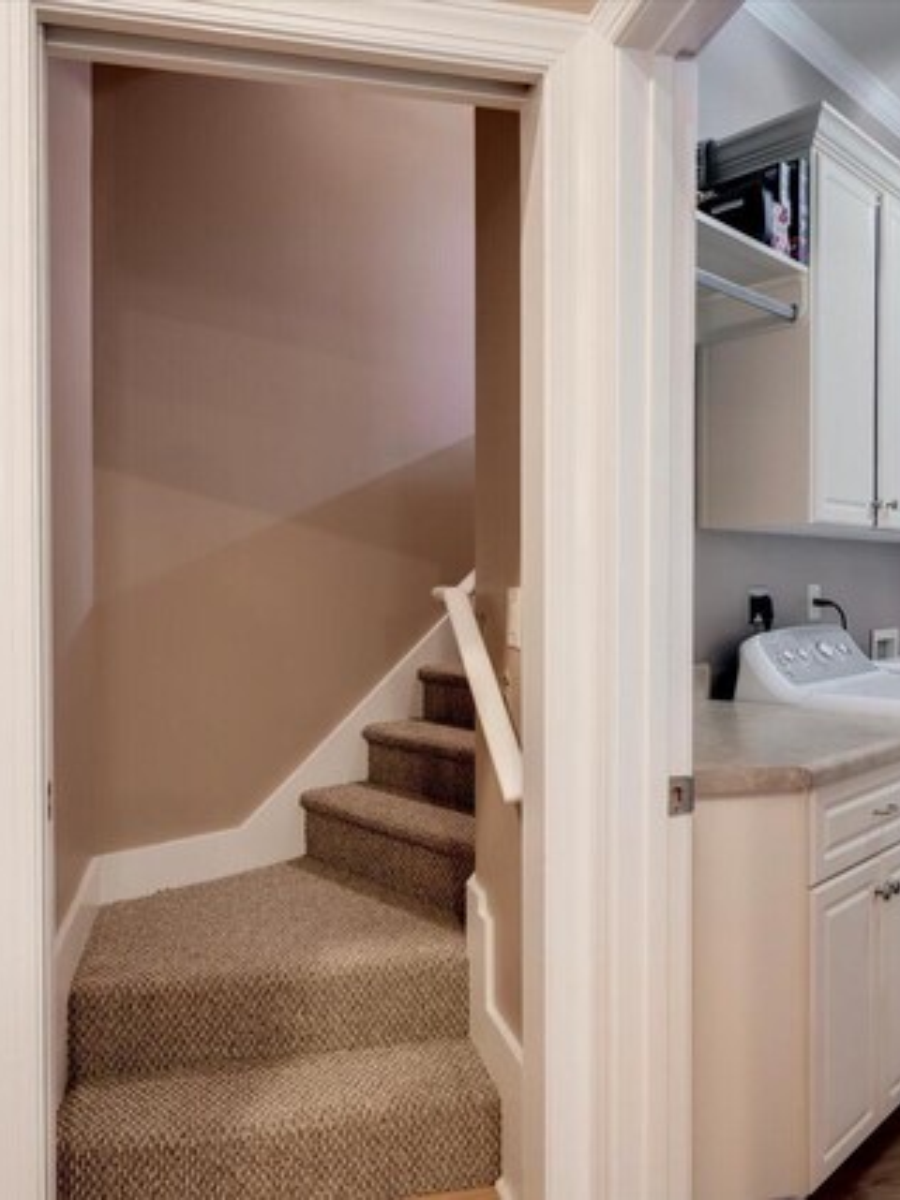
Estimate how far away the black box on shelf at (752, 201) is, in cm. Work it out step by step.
Edge pixels: (795, 157), (796, 261)
Real span ≈ 26.1 cm
Span in pixels = √((796 - 795)² + (261 - 157)²) = 104 px
Focal length ≈ 910 px
Depth = focal length × real span / span in pixels = 910 × 26.1 / 104 = 228.4 cm
